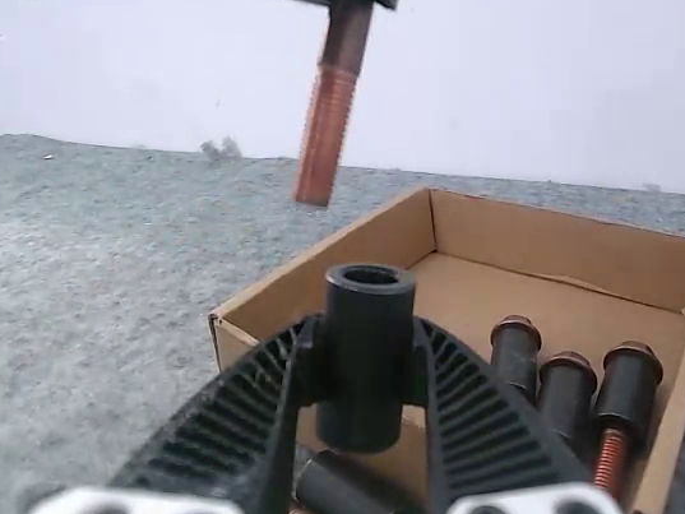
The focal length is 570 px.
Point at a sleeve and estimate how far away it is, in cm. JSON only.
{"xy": [366, 333], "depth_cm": 11.3}
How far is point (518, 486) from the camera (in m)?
0.079
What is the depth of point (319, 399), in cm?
11.9
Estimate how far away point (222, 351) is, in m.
0.212
